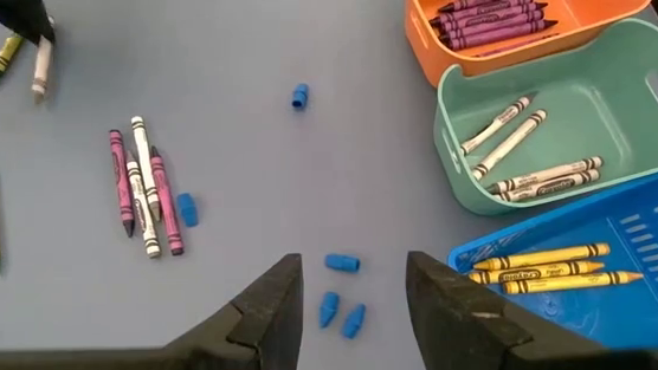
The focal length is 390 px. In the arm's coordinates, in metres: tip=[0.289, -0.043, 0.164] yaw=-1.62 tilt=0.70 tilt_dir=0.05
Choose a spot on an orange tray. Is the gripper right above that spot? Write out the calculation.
Orange tray: pixel (600, 24)
Where the gripper would land: (351, 315)
Error right in the image ≈ 0.166 m
Error up in the image ≈ 0.178 m
Image right, in the arm's axes = (cos(yaw), sin(yaw)) = (cos(-1.62), sin(-1.62)) = (-0.049, -0.999)
Image up, in the arm's axes = (-sin(yaw), cos(yaw)) = (0.999, -0.049)
Move = error right * image right + error up * image up = 0.166 * (-0.049, -0.999) + 0.178 * (0.999, -0.049) = (0.170, -0.175) m
New position = tip + move = (0.289, -0.043) + (0.170, -0.175) = (0.459, -0.218) m
Length of the move = sqrt(0.170^2 + (-0.175)^2) = 0.244 m
Lined up (within 0.02 m)? 0.244 >= 0.02, so no
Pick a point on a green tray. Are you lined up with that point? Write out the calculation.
Green tray: pixel (638, 124)
Where the gripper would land: (351, 315)
Error right in the image ≈ 0.206 m
Error up in the image ≈ 0.129 m
Image right, in the arm's axes = (cos(yaw), sin(yaw)) = (cos(-1.62), sin(-1.62)) = (-0.049, -0.999)
Image up, in the arm's axes = (-sin(yaw), cos(yaw)) = (0.999, -0.049)
Move = error right * image right + error up * image up = 0.206 * (-0.049, -0.999) + 0.129 * (0.999, -0.049) = (0.119, -0.212) m
New position = tip + move = (0.289, -0.043) + (0.119, -0.212) = (0.408, -0.255) m
Length of the move = sqrt(0.119^2 + (-0.212)^2) = 0.243 m
Lined up (within 0.02 m)? 0.243 >= 0.02, so no
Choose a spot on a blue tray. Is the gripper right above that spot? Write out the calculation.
Blue tray: pixel (650, 225)
Where the gripper would land: (351, 315)
Error right in the image ≈ 0.196 m
Error up in the image ≈ 0.055 m
Image right, in the arm's axes = (cos(yaw), sin(yaw)) = (cos(-1.62), sin(-1.62)) = (-0.049, -0.999)
Image up, in the arm's axes = (-sin(yaw), cos(yaw)) = (0.999, -0.049)
Move = error right * image right + error up * image up = 0.196 * (-0.049, -0.999) + 0.055 * (0.999, -0.049) = (0.045, -0.198) m
New position = tip + move = (0.289, -0.043) + (0.045, -0.198) = (0.334, -0.241) m
Length of the move = sqrt(0.045^2 + (-0.198)^2) = 0.203 m
Lined up (within 0.02 m)? 0.203 >= 0.02, so no
